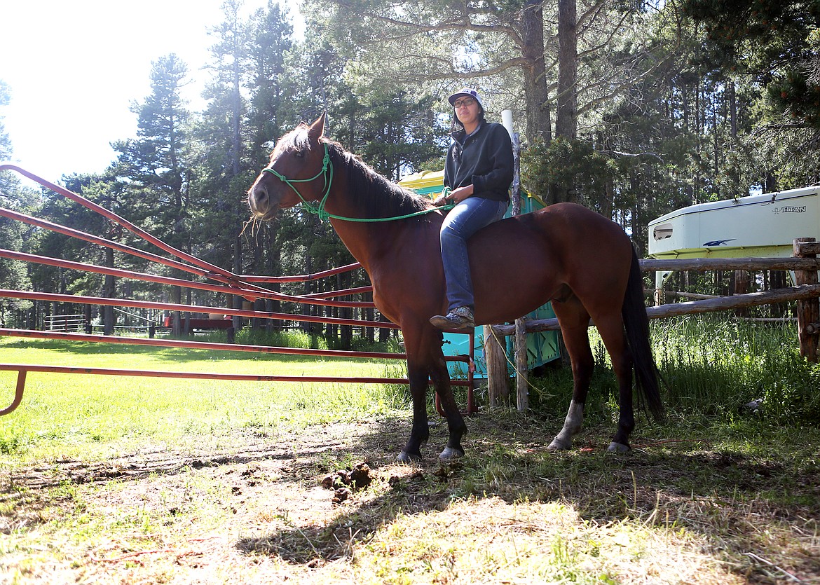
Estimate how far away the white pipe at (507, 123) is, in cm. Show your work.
Edge pixels: (509, 109), (510, 137)
Actual span ≈ 30.9 cm
Span in pixels = √((510 - 509)² + (137 - 109)²) = 28 px
Focal length ≈ 520 px
Depth = focal length × actual span / span in pixels = 520 × 30.9 / 28 = 573.9 cm
